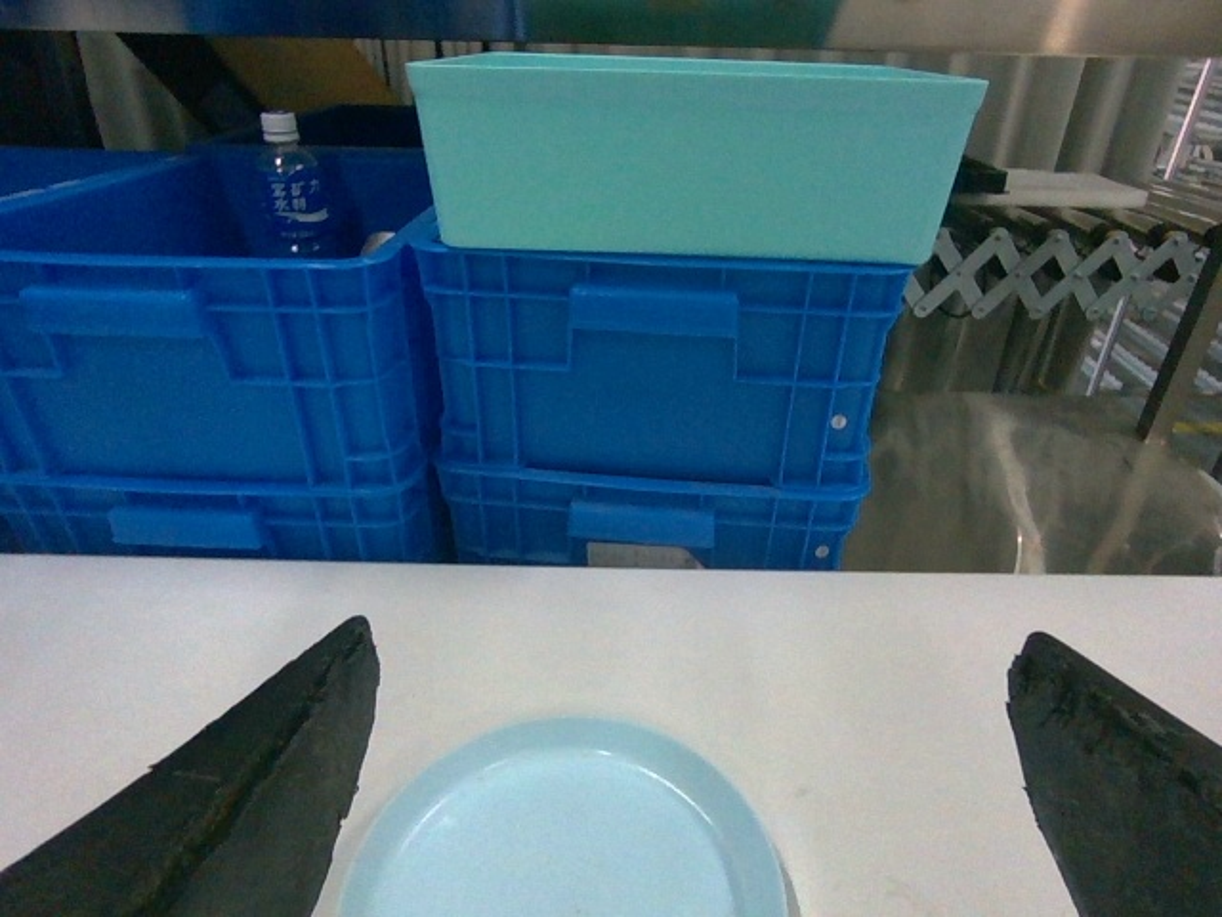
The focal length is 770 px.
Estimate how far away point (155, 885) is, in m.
0.059
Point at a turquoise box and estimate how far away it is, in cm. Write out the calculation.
Position in the image: (686, 153)
Edges: (425, 147), (957, 167)
Span in pixels = sqrt((957 - 425)^2 + (167 - 147)^2) = 532 px
Physical span: about 30.4 cm
Depth = focal length * physical span / span in pixels = 770 * 30.4 / 532 = 44.0 cm
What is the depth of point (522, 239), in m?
0.463
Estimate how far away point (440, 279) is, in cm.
48.8
